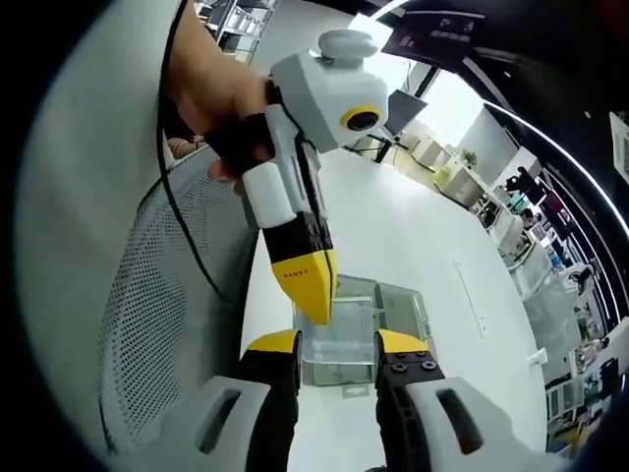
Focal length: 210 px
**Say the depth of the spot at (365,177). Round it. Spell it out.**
sixty-nine centimetres

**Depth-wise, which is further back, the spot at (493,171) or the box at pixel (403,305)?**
the spot at (493,171)

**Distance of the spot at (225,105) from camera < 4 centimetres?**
no

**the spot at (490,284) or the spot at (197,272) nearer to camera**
the spot at (197,272)

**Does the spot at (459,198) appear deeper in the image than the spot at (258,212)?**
yes

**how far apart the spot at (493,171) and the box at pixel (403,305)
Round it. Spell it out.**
six hundred thirty-six centimetres

